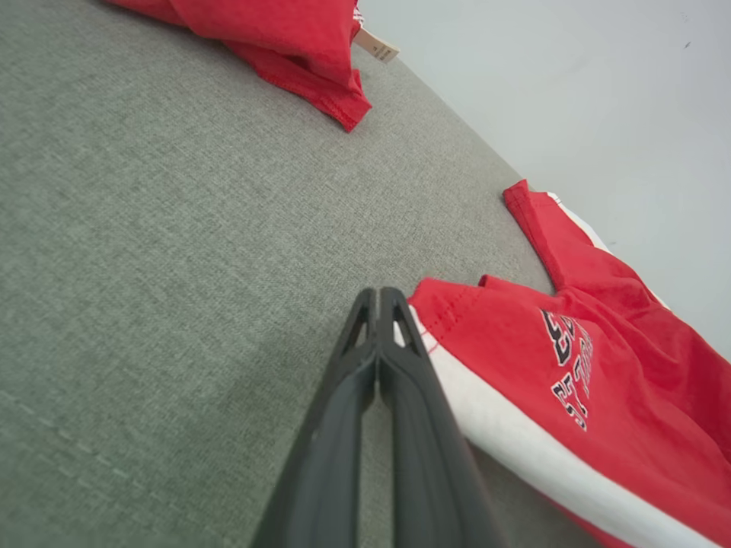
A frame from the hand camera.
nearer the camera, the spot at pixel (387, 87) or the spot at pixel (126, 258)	The spot at pixel (126, 258).
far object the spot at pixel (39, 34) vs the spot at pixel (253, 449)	The spot at pixel (39, 34).
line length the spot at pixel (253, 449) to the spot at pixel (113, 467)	37 millimeters.
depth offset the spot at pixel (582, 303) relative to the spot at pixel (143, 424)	141 millimeters.
